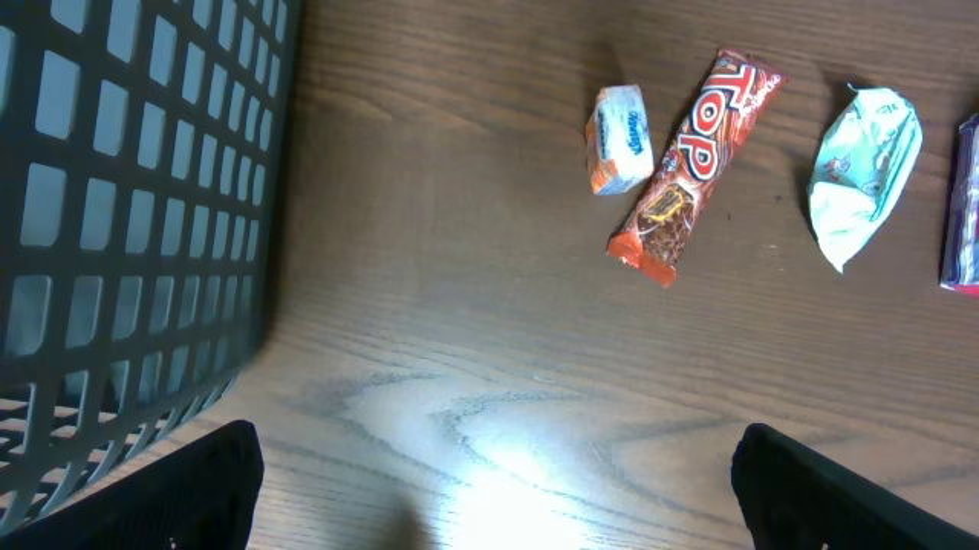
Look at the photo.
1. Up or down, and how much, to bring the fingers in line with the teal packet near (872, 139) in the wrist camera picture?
1.2 centimetres up
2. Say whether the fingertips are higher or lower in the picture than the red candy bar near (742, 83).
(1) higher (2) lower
(2) lower
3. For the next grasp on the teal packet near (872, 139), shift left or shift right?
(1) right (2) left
(1) right
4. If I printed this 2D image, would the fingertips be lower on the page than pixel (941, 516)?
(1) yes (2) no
(2) no
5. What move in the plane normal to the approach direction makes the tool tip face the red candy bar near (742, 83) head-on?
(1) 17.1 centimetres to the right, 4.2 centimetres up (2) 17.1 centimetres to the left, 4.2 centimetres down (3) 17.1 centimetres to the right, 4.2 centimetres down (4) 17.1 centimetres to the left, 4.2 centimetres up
(1) 17.1 centimetres to the right, 4.2 centimetres up
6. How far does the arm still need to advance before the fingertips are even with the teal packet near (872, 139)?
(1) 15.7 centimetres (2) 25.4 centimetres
(2) 25.4 centimetres
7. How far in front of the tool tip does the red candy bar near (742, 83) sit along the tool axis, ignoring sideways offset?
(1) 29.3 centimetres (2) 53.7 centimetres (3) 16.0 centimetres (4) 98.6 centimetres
(1) 29.3 centimetres
